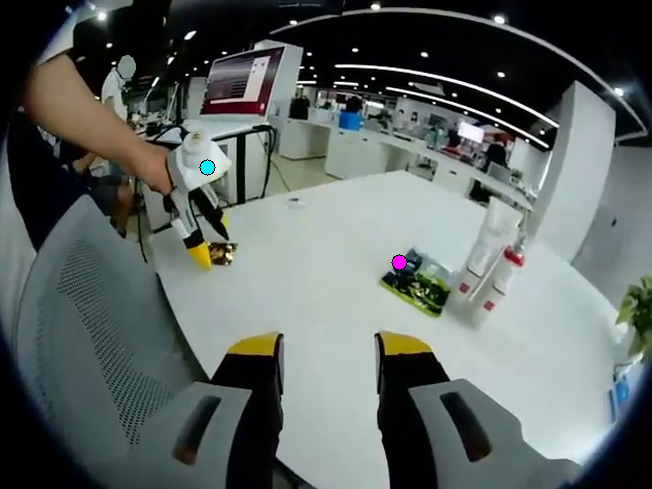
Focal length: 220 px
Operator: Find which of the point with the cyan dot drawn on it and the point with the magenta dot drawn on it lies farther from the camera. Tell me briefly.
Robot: Probably the point with the magenta dot drawn on it.
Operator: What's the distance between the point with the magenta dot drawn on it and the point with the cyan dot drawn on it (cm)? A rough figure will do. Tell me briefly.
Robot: Roughly 36 centimeters in a straight line.
